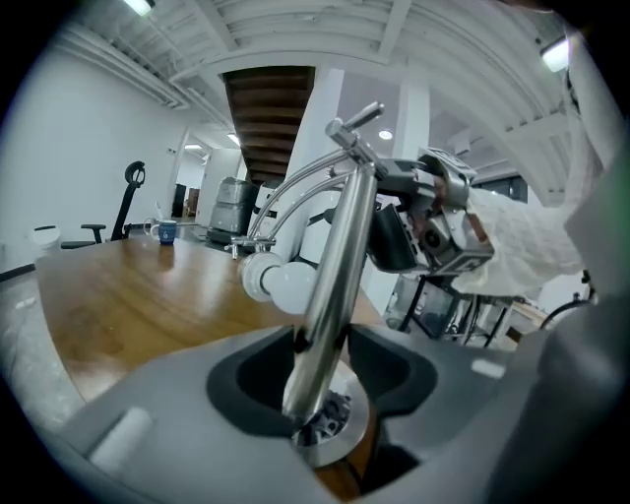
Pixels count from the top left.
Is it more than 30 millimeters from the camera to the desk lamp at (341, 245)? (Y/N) Y
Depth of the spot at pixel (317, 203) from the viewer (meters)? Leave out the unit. 1.423
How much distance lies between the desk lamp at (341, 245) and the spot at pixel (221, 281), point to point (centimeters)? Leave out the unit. 39.4
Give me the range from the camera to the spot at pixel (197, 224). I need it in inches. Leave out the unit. 111.3
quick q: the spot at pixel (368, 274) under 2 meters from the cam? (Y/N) Y
